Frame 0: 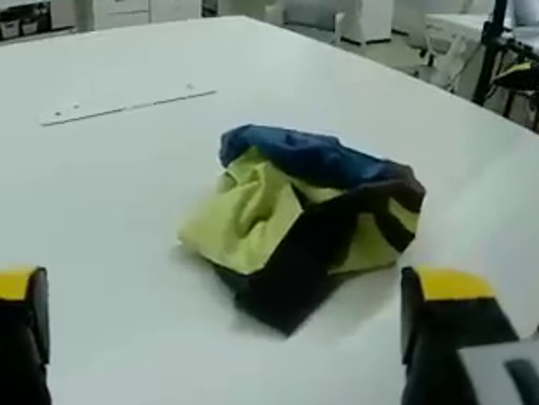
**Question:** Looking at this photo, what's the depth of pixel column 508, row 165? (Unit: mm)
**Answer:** 478 mm

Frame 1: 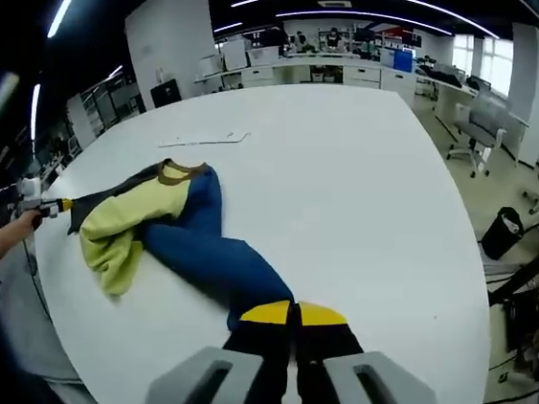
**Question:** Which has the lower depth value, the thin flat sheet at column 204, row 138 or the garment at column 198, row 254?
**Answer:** the garment

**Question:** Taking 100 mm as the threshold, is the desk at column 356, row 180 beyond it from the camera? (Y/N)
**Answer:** Y

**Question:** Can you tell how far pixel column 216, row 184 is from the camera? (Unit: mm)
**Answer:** 309 mm

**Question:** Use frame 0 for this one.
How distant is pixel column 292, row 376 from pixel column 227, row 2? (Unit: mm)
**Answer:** 2895 mm

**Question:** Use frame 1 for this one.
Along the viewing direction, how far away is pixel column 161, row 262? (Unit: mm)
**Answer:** 240 mm

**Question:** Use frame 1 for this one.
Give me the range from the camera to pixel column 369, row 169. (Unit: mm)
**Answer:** 302 mm

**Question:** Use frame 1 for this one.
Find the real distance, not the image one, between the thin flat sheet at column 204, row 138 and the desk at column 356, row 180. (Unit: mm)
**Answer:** 395 mm

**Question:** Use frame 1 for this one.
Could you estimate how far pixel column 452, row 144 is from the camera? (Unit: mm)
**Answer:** 1503 mm

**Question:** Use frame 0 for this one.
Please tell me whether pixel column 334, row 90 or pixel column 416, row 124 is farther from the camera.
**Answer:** pixel column 334, row 90

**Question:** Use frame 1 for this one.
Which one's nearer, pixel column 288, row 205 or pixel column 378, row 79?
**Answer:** pixel column 288, row 205

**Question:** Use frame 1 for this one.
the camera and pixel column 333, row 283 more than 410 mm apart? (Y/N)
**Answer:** N

